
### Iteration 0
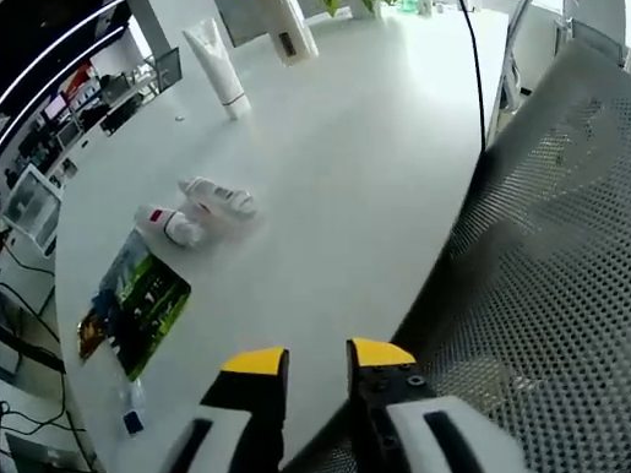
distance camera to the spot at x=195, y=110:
493 mm.
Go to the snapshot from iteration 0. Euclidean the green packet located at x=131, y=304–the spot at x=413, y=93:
441 mm.

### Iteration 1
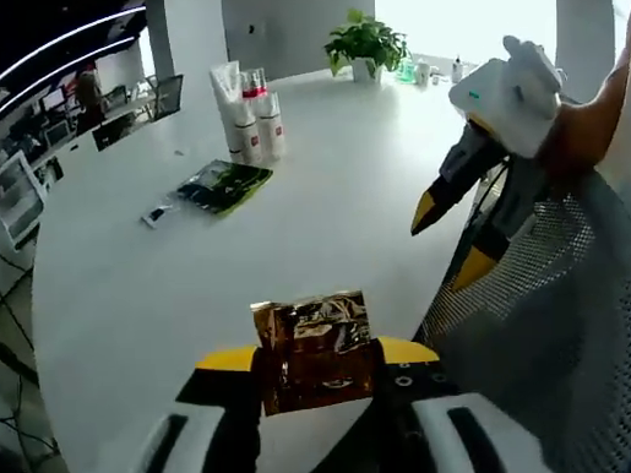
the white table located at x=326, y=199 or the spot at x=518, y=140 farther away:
The white table located at x=326, y=199.

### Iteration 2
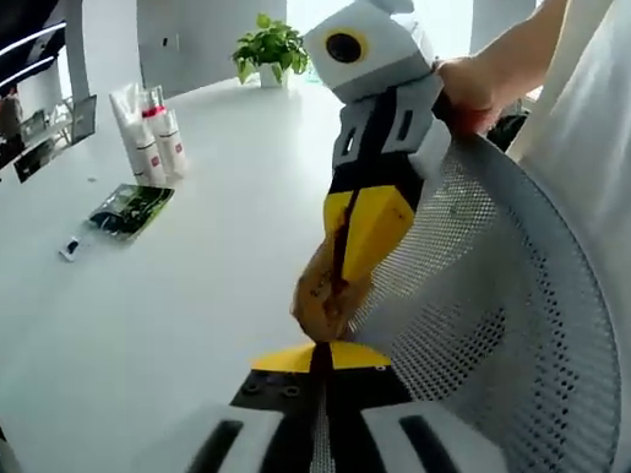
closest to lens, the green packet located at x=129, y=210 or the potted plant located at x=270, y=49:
The green packet.
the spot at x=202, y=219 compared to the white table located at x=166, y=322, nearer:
The white table located at x=166, y=322.
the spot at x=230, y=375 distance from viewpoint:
174 mm.
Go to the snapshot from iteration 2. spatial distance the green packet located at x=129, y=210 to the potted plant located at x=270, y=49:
928 mm.
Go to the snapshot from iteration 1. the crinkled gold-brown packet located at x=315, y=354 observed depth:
110 mm.
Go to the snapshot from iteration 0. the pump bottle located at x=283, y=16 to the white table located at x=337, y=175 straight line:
185 mm.
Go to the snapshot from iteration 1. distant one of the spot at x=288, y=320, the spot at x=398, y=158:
The spot at x=398, y=158.
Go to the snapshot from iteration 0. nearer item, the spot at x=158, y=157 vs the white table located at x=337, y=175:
The white table located at x=337, y=175.
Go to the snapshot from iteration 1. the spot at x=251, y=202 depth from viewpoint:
345 mm.
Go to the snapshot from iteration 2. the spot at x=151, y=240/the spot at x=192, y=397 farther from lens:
The spot at x=151, y=240.
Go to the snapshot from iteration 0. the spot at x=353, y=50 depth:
491 mm.
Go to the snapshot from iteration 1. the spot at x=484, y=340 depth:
166 mm.
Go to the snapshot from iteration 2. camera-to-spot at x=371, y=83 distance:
142 mm.
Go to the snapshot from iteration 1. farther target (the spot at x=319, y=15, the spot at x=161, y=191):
The spot at x=319, y=15.
